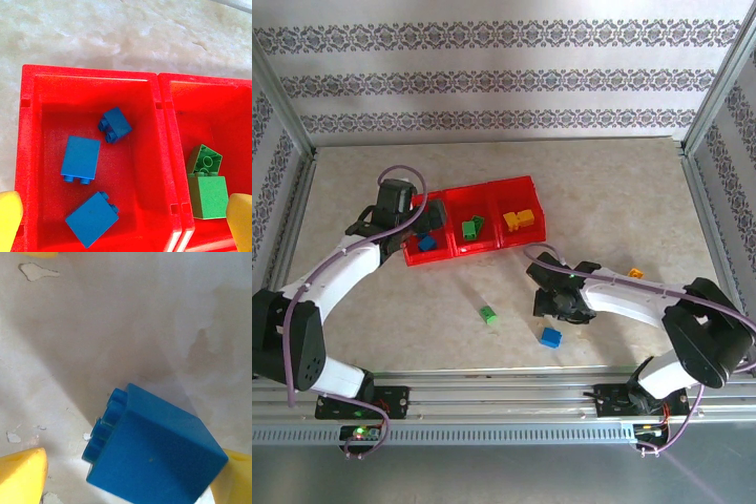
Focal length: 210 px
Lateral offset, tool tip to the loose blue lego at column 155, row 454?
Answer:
0.9 centimetres right, approximately.
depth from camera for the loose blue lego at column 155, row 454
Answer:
Approximately 6.8 centimetres.
